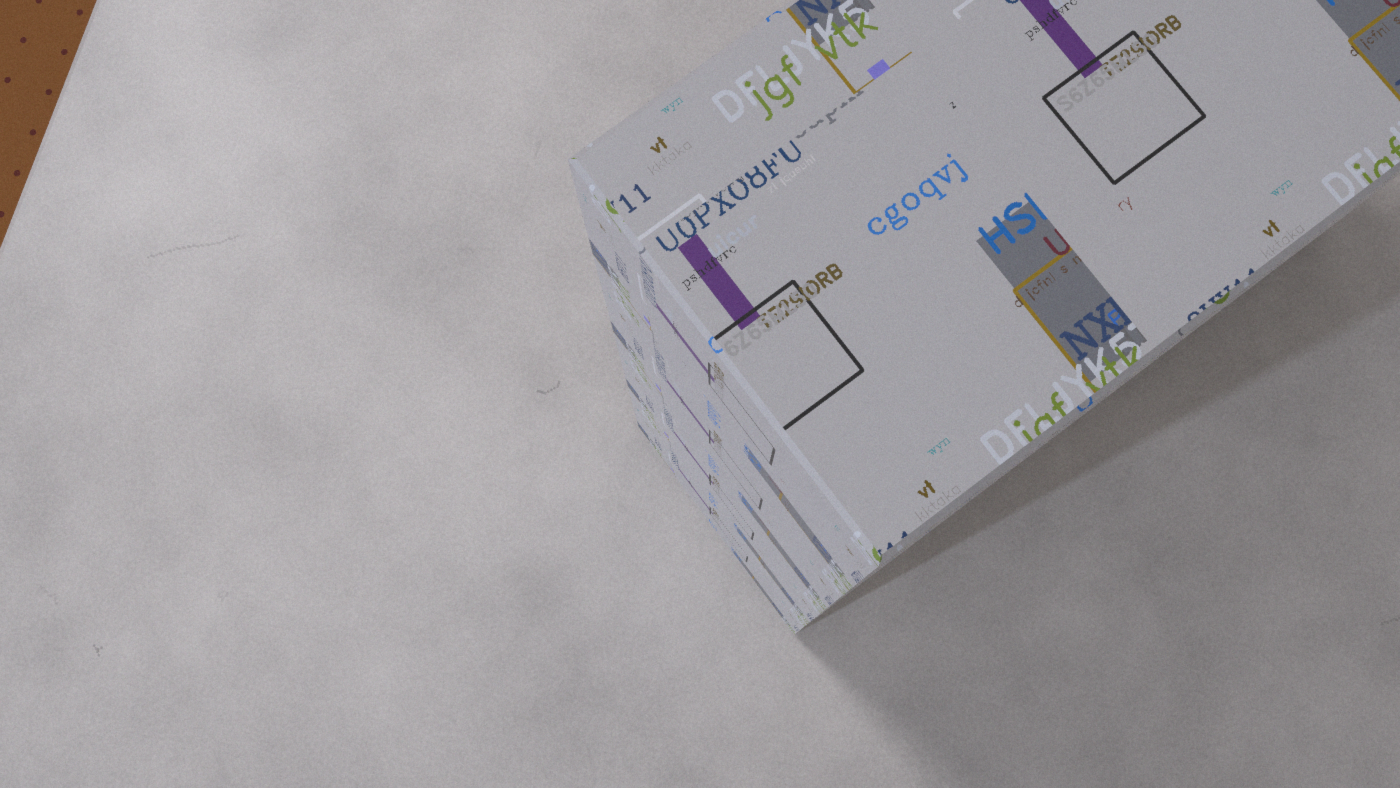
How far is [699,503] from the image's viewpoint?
1.234 feet

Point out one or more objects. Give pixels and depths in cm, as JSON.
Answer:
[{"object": "box", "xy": [954, 240], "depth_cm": 19.5}]

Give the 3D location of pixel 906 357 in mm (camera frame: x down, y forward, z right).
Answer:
(-4, 192, 24)

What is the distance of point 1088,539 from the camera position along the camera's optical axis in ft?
1.269

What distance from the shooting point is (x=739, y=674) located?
38.2 cm

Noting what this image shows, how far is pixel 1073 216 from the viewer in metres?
0.195

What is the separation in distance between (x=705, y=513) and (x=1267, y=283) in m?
0.145

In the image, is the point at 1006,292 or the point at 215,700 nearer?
the point at 1006,292

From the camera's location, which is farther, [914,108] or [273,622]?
[273,622]

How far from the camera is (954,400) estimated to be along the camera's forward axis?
191mm

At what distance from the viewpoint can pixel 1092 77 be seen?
0.198 m

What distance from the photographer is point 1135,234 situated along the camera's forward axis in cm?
19.5

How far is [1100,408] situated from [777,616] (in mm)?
90

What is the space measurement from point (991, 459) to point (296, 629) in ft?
0.775

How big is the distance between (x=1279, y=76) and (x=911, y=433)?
6.2 centimetres

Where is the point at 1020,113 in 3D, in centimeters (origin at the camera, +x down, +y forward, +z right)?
(-3.3, 19.7, 3.8)

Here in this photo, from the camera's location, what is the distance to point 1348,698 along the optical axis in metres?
0.380

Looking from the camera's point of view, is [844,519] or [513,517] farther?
[513,517]
